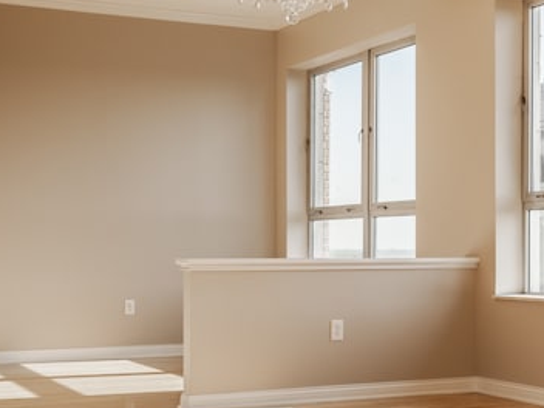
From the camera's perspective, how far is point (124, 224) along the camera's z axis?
8.27 meters

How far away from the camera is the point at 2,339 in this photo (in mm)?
7826

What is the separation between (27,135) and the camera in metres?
7.99

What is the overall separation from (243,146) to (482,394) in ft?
11.5

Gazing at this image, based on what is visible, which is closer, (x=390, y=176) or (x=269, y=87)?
(x=390, y=176)

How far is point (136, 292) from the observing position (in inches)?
325

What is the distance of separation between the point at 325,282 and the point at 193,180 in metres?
2.93

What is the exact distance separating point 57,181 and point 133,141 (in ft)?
2.21

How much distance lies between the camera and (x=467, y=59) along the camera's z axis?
6.16 meters

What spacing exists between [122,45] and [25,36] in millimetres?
745

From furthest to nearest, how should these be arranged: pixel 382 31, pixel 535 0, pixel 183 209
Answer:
pixel 183 209
pixel 382 31
pixel 535 0

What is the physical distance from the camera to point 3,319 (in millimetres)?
7850

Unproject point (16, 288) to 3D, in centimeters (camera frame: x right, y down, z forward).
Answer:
(-188, 62, 791)

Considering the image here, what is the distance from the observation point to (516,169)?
233 inches

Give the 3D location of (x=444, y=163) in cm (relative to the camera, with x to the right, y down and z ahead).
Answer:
(107, -25, 640)

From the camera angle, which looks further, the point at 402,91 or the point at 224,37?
the point at 224,37

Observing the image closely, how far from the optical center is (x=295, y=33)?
851 cm

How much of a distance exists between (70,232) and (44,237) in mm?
200

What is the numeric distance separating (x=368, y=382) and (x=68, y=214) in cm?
319

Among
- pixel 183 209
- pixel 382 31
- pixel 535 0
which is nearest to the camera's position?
pixel 535 0

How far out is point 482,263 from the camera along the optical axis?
604 centimetres

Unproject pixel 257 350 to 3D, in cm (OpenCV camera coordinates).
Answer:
(-8, 78, 565)

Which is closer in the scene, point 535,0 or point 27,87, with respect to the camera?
point 535,0
